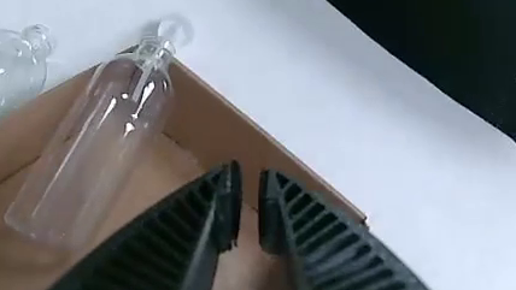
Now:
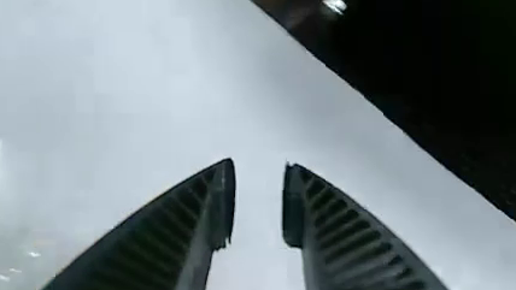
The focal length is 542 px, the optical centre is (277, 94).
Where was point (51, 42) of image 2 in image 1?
out of view
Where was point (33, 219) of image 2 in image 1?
out of view
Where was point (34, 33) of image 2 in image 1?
out of view
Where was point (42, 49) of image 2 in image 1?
out of view
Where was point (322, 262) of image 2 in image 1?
on the gripper
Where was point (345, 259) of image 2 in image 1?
on the gripper
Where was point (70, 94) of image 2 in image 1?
out of view
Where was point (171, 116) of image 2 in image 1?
out of view
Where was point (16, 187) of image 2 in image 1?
out of view
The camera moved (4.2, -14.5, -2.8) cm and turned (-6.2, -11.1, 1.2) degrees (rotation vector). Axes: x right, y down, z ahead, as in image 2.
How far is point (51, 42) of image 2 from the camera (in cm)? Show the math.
Match in image 1: out of view, so can't triangulate
Depth ≈ 44.2 cm
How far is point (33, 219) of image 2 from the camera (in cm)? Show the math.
Match in image 1: out of view, so can't triangulate
Depth ≈ 36.2 cm
